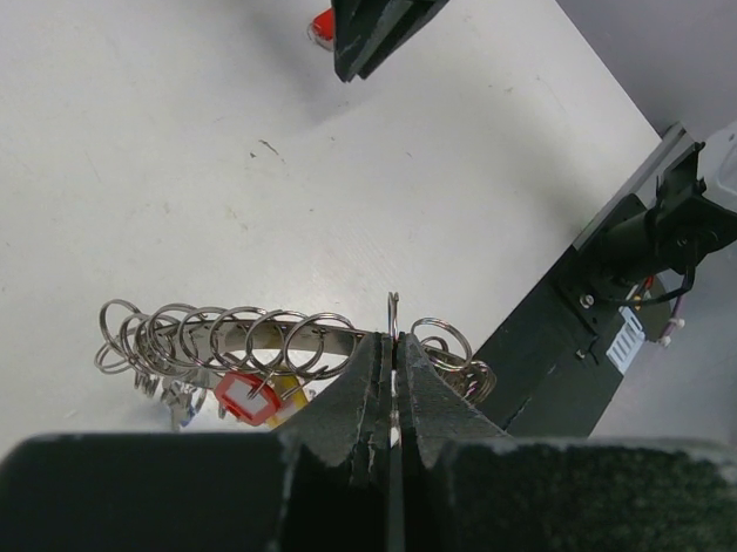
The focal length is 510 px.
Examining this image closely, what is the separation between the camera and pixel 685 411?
0.514m

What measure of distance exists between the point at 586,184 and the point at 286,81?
1.136ft

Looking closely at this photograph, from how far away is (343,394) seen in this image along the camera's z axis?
0.311 feet

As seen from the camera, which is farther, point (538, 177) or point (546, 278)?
point (538, 177)

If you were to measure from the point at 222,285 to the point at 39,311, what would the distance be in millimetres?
105

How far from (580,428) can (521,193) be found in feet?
0.768

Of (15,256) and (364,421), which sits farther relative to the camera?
(15,256)

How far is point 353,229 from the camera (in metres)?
0.416

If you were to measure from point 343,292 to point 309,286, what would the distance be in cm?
2.7

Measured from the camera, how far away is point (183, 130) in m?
0.382

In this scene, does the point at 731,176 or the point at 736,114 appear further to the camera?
the point at 736,114

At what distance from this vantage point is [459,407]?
87 millimetres

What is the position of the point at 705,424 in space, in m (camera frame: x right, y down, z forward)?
(0.363, 0.161, 0.521)

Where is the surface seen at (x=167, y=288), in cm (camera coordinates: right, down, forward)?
(-13.1, 0.8, 34.0)

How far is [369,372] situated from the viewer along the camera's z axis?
0.107 m

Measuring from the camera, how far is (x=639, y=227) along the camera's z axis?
18.43 inches

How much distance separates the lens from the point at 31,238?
317 millimetres

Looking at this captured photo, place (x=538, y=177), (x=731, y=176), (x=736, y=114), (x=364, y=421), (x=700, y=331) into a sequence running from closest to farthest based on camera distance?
(x=364, y=421) < (x=731, y=176) < (x=538, y=177) < (x=700, y=331) < (x=736, y=114)

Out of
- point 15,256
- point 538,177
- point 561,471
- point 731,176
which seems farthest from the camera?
point 538,177

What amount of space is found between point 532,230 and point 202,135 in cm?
31.5

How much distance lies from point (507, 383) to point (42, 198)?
14.36 inches

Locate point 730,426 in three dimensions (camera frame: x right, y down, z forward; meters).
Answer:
(0.404, 0.168, 0.538)

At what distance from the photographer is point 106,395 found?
0.305 metres
